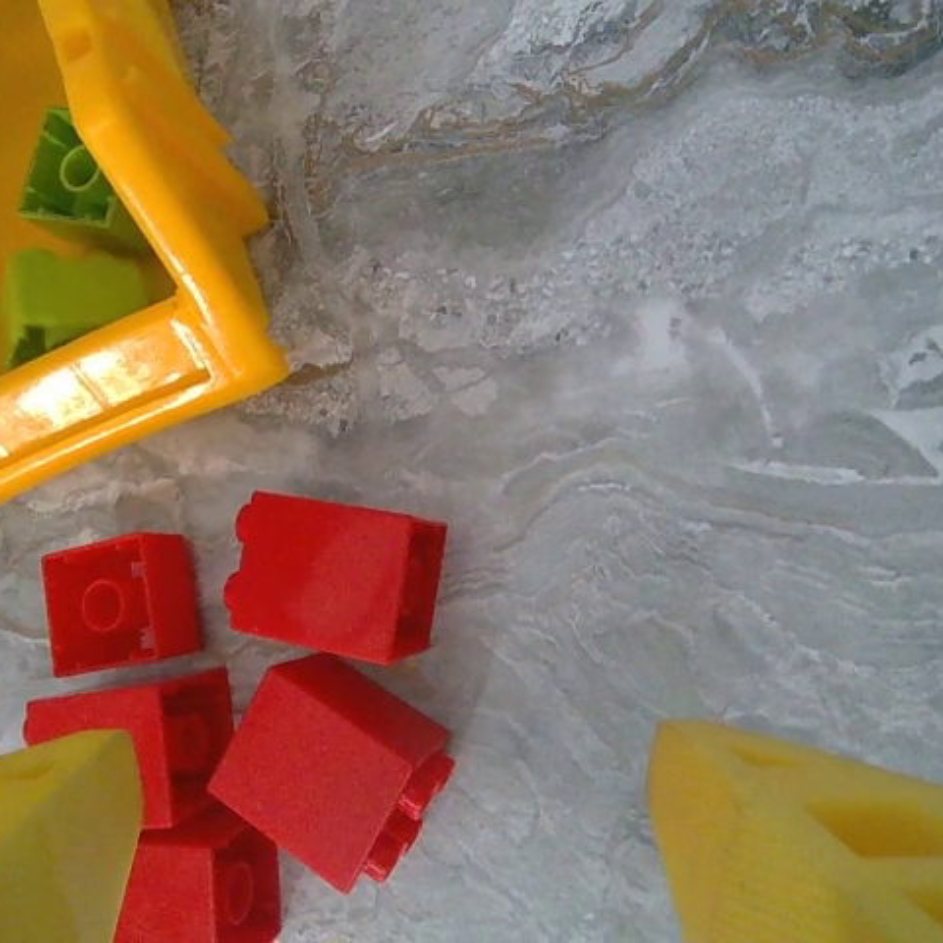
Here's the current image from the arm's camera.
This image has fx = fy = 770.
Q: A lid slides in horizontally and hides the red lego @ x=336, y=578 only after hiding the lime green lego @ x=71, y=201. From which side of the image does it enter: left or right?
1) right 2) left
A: 2
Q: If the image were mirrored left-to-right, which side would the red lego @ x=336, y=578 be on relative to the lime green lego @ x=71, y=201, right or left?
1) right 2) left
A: 2
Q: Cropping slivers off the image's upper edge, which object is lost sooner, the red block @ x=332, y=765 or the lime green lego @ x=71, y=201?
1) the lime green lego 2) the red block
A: 1
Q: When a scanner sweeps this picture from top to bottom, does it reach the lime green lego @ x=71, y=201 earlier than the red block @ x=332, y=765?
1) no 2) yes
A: 2
